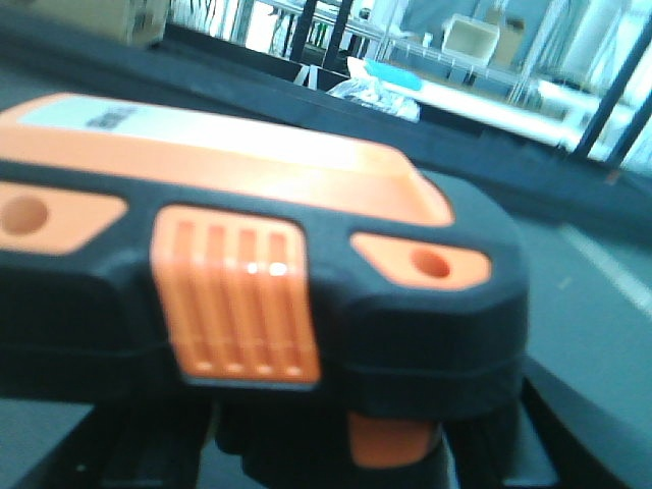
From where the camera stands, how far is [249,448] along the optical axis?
0.099m

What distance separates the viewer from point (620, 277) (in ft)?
2.225

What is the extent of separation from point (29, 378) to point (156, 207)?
2.7cm

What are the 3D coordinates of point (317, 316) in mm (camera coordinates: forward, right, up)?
(64, -1, -11)

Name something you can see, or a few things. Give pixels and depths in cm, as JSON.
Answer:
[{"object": "black-and-orange handheld scanner gun", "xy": [255, 274], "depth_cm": 6.3}]

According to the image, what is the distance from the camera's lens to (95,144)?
0.077m

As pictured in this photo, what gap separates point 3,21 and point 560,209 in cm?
83.8

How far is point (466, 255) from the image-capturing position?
0.228ft

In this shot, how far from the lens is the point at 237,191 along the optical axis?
0.072m

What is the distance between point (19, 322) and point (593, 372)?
1.611ft

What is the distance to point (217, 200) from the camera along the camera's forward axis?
6.9 centimetres

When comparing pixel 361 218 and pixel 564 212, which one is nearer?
pixel 361 218

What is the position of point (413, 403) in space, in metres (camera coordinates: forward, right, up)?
(0.068, 0.012, -0.024)

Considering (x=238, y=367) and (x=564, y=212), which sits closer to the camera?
(x=238, y=367)

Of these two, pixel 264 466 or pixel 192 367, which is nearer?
pixel 192 367

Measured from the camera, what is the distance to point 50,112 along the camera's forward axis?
8.7cm

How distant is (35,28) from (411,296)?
778 mm

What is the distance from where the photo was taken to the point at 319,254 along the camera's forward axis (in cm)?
6.6
